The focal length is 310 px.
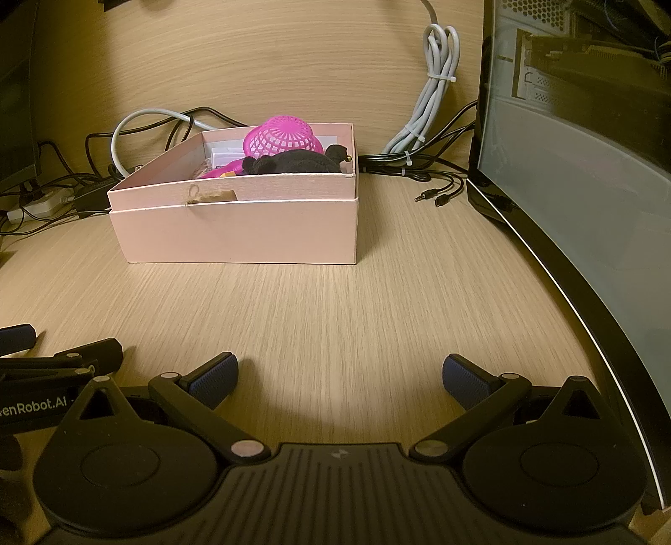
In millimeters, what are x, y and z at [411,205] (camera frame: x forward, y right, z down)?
(313, 73, -79)

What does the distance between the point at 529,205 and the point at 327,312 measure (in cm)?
18.1

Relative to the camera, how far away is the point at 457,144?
35.8 centimetres

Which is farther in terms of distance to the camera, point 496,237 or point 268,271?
point 496,237

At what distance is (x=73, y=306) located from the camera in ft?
0.617

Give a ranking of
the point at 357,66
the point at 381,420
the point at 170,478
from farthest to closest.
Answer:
the point at 357,66 → the point at 381,420 → the point at 170,478

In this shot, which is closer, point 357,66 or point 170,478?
point 170,478

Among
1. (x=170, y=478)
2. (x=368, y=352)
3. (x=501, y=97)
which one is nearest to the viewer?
(x=170, y=478)

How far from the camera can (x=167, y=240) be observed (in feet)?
0.712

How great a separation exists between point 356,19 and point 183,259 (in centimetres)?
33.6

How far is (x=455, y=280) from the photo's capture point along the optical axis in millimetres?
217

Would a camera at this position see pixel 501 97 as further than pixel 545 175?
Yes

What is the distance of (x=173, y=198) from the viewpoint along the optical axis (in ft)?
0.648

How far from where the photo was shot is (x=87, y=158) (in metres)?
0.359

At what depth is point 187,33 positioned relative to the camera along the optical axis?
27.6 cm

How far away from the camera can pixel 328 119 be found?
1.194 ft

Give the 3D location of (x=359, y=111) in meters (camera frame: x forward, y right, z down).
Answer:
(0.357, 0.024, -0.216)

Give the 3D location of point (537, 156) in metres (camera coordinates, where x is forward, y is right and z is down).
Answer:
(0.199, 0.156, -0.100)

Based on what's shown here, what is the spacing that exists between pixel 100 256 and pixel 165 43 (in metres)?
0.295

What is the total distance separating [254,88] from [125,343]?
1.093ft

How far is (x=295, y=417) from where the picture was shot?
136 millimetres

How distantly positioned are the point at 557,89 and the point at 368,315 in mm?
292

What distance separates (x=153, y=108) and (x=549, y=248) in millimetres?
469
